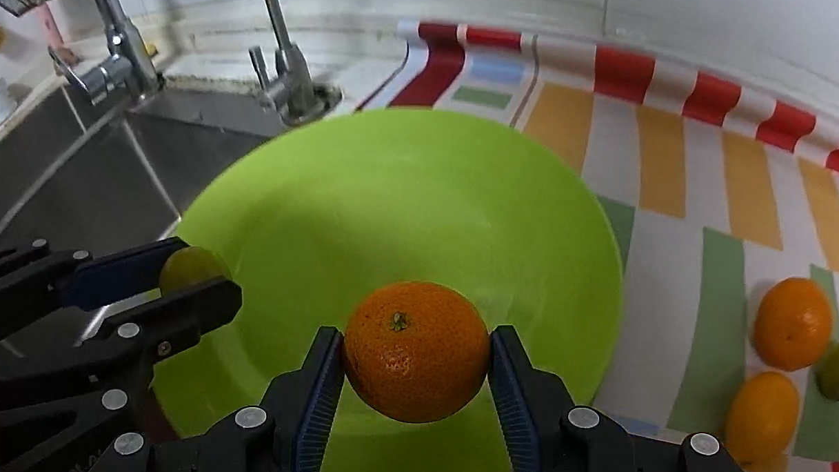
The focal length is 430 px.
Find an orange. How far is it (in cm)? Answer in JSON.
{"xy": [416, 352], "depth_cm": 10.3}
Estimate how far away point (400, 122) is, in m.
0.251
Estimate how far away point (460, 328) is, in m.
0.109
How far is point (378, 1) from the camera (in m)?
0.333
